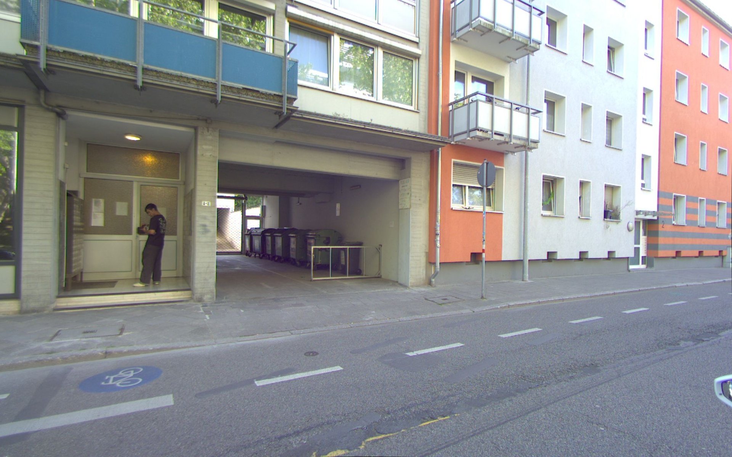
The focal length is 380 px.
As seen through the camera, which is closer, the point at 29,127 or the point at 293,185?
the point at 29,127

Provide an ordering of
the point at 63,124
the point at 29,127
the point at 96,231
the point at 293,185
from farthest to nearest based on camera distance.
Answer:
the point at 293,185 → the point at 96,231 → the point at 63,124 → the point at 29,127

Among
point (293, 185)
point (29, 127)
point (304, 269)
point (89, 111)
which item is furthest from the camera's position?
point (293, 185)

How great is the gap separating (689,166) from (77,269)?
24904 mm

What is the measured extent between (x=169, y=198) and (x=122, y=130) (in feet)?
6.70

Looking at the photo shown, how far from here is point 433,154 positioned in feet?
33.5

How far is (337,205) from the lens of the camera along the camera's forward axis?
14166mm

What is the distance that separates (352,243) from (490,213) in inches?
174

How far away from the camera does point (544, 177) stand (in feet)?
44.2

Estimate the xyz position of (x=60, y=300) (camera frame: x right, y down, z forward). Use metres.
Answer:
(-5.41, 1.16, 6.59)

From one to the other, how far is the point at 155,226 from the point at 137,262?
59.3 inches

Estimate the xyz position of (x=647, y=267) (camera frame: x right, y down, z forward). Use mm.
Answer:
(12043, 1524, 16247)

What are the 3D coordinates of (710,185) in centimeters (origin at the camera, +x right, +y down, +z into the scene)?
(1799, -231, 1979)

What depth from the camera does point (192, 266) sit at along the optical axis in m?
7.39

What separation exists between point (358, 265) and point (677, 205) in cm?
1638

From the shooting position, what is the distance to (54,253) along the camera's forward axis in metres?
6.56

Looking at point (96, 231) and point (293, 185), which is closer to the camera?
point (96, 231)

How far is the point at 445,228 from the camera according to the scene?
10.5 m

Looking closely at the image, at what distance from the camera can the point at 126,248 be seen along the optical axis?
8.96m

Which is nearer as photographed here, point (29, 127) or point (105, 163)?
point (29, 127)

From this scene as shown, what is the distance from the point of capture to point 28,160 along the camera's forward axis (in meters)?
6.13

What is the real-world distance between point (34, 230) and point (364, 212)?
8.24 meters

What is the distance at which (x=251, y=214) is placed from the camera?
843 inches
